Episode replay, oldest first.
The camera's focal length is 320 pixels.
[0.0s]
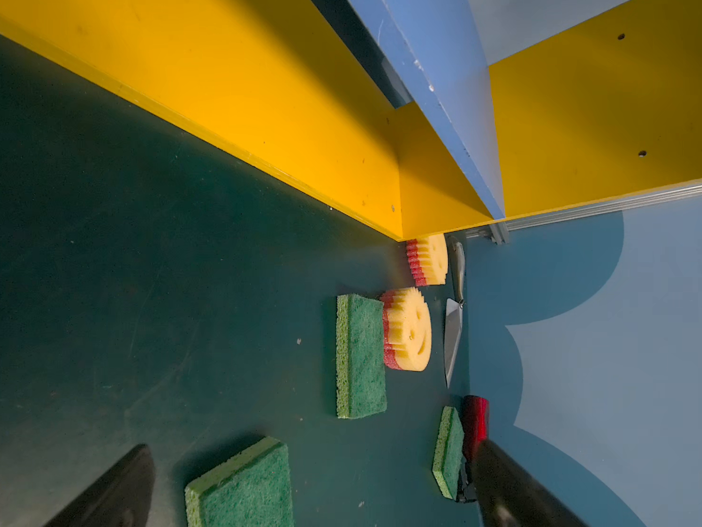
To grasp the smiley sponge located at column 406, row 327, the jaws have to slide right.
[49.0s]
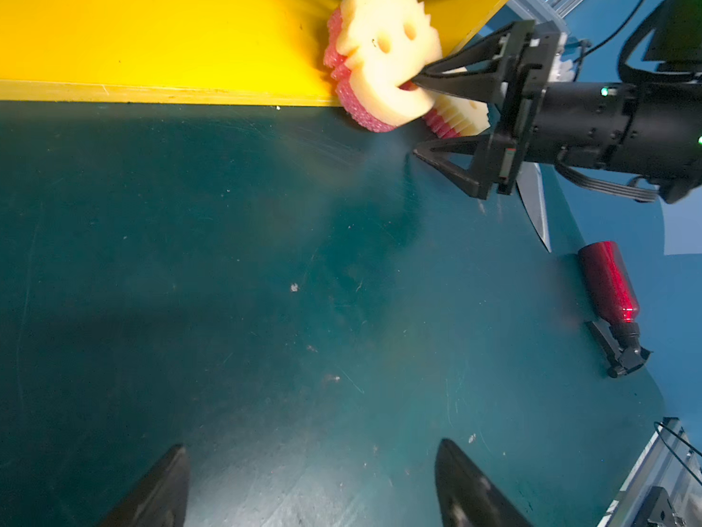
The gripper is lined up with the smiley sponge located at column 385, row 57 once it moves six centimetres to the right and twelve centimetres up.
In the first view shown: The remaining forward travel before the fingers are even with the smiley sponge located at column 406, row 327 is twenty-five centimetres.
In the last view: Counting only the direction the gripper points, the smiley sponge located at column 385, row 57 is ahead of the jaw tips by twenty-four centimetres.
